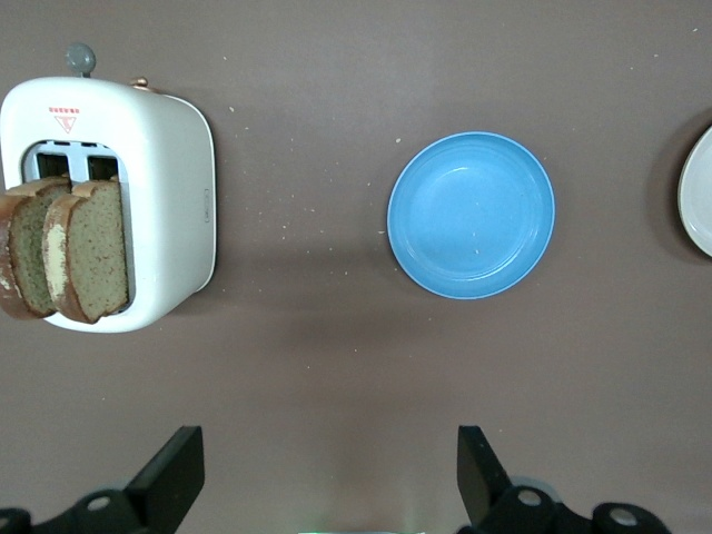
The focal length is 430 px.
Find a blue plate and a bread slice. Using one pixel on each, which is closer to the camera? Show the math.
Blue plate: at (471, 208), depth ~ 52.1 cm
Bread slice: at (26, 299), depth ~ 31.7 cm
Depths: 31.7 < 52.1
Answer: bread slice
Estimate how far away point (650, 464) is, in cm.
62.5
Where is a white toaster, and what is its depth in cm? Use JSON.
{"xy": [87, 128], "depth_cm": 34.5}
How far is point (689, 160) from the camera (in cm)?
49.7
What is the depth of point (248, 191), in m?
0.518
